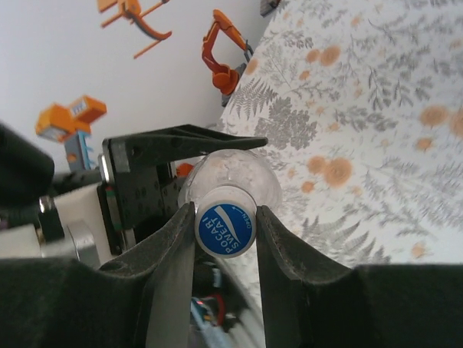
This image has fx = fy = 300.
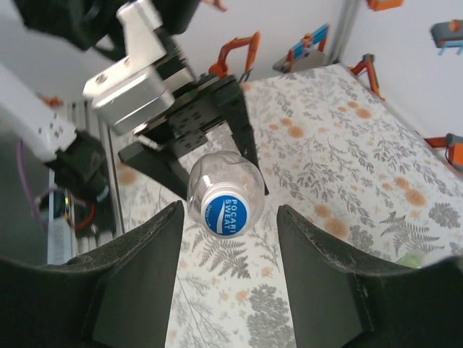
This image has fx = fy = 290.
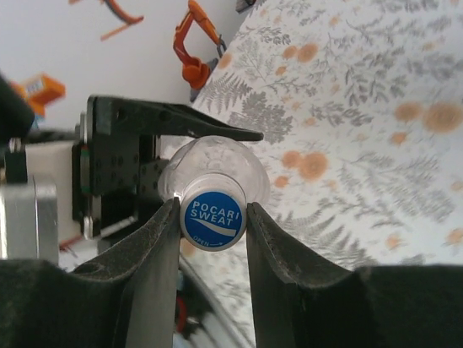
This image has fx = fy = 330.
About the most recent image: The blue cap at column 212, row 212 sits 13 centimetres from the camera.
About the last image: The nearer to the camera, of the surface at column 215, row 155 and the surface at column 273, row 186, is the surface at column 215, row 155.
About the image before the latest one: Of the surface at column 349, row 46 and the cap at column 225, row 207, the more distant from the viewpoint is the surface at column 349, row 46.
